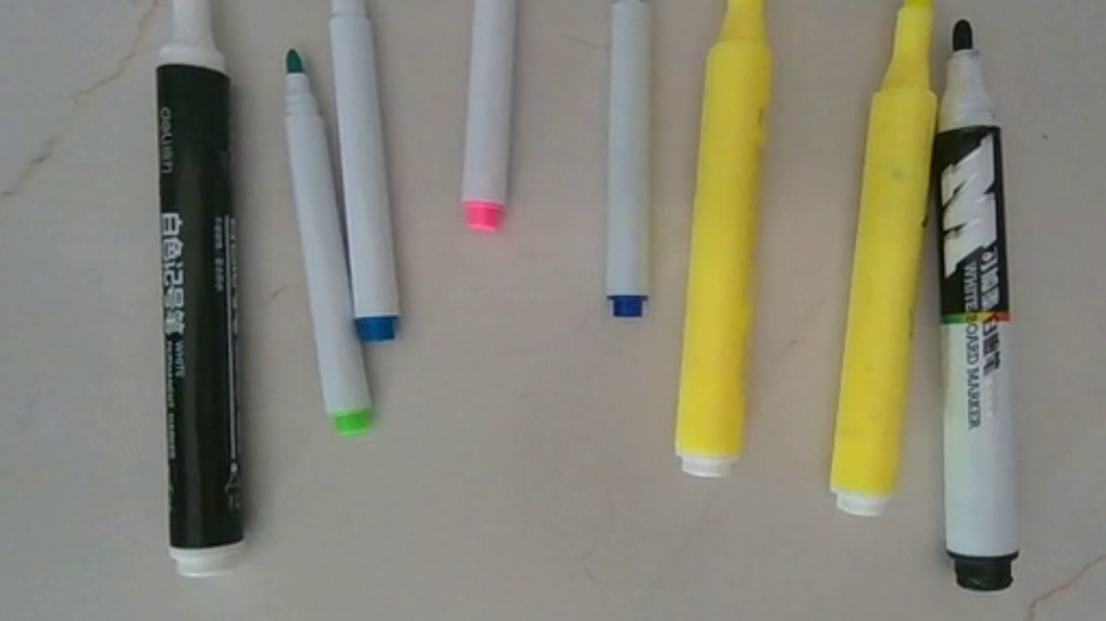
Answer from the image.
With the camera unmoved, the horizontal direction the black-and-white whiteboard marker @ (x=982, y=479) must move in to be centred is left.
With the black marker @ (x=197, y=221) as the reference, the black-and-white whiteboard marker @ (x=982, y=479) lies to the right in the picture.
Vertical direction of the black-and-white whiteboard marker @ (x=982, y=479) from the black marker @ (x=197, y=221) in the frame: down
